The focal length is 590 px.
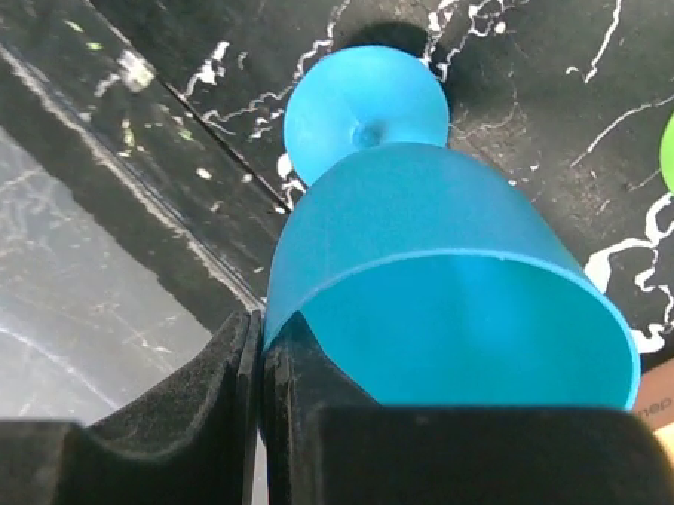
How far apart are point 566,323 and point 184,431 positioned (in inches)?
4.35

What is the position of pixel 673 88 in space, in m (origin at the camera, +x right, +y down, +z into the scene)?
(0.138, -0.067, 0.248)

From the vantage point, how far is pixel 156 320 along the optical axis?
0.420 m

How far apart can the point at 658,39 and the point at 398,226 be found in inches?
7.31

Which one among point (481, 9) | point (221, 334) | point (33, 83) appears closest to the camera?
point (221, 334)

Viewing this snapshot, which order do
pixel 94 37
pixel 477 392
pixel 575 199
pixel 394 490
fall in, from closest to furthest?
pixel 394 490, pixel 477 392, pixel 575 199, pixel 94 37

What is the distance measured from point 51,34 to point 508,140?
26.2 cm

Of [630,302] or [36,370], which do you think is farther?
[36,370]

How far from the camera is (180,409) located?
0.080 metres

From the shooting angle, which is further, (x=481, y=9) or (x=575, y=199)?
(x=575, y=199)

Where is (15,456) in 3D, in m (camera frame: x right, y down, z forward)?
(-0.018, 0.011, 0.030)

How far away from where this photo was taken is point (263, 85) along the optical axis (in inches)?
11.88

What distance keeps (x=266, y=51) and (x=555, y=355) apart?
0.687ft

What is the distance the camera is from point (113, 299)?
42.4 cm

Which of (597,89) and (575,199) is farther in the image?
(575,199)

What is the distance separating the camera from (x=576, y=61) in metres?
0.253

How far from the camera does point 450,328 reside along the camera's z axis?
0.606ft

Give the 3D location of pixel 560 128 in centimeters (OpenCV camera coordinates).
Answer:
(10.0, -5.6, 26.9)

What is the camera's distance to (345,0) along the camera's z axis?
26.8 centimetres

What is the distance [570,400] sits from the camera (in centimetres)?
14.7

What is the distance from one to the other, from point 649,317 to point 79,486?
31.8cm

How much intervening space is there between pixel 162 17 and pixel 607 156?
22.9 cm

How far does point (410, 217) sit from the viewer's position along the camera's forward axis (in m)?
0.123
